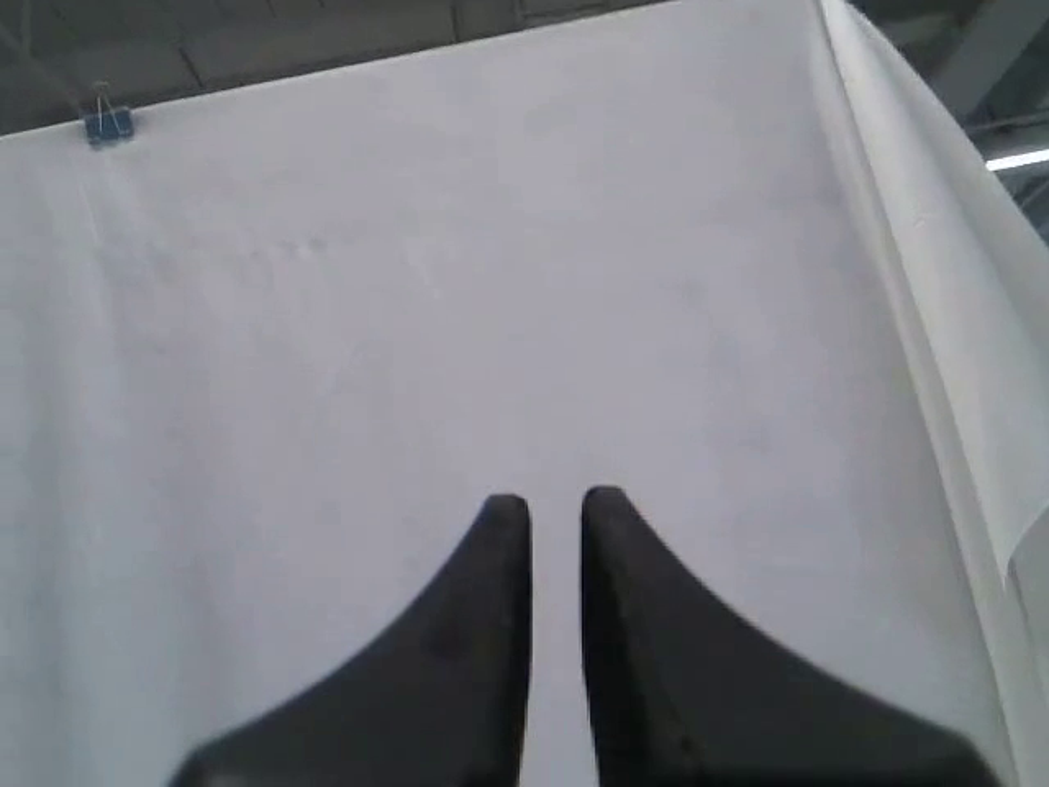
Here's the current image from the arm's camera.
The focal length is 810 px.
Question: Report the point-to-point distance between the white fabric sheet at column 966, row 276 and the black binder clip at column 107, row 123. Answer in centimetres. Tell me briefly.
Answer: Just about 84.9 centimeters.

